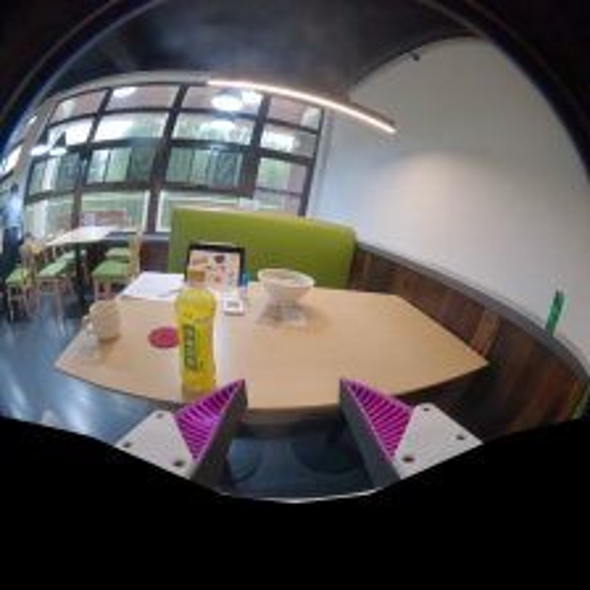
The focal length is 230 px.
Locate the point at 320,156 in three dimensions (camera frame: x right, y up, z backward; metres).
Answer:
(0.351, 2.043, -2.987)

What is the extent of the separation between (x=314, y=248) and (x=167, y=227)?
252.1 centimetres

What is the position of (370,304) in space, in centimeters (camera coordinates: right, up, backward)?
(34.7, -5.0, -105.0)

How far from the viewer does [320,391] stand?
1.451 ft

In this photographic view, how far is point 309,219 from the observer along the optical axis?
1.61 meters

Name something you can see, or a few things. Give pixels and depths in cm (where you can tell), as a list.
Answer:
- white bowl [285, 285]
- tabletop [343, 343]: 65.5 cm
- yellow-green bottle [196, 335]: 34.0 cm
- long ceiling light [330, 101]: 98.0 cm
- small pale cup [106, 322]: 39.2 cm
- green bench seat [264, 233]: 150.4 cm

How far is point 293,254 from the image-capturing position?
161.0 centimetres

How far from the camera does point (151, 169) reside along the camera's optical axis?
7.964 ft

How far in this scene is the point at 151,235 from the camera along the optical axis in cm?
277.7

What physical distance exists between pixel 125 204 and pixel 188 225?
7.785ft

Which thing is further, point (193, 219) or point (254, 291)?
point (193, 219)

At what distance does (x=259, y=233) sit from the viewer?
1.50m

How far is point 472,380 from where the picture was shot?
0.71 meters

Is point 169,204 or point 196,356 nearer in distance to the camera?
point 196,356

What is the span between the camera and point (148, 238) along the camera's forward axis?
8.762 ft

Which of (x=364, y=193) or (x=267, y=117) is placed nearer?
(x=364, y=193)

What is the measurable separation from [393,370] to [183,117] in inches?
147.78

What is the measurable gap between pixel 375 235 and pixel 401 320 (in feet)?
3.28
